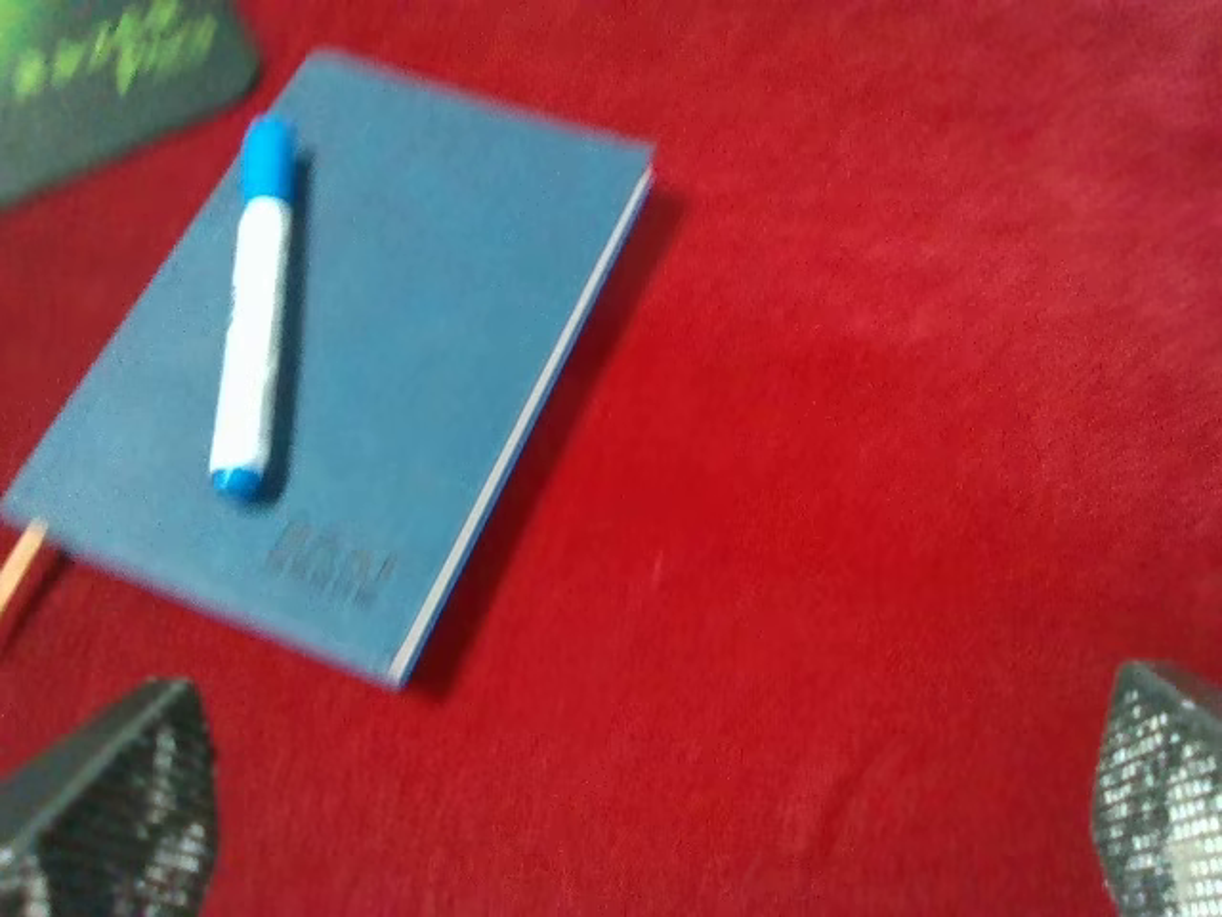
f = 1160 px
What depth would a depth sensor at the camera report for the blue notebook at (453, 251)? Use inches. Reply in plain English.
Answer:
Looking through the camera, the blue notebook at (453, 251) is about 16.9 in away.
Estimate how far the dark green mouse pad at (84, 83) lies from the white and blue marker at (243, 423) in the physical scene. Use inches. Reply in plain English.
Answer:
Measured point to point, the white and blue marker at (243, 423) and the dark green mouse pad at (84, 83) are 8.2 in apart.
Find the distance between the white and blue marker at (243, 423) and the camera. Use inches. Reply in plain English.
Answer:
Looking through the camera, the white and blue marker at (243, 423) is about 15.2 in away.
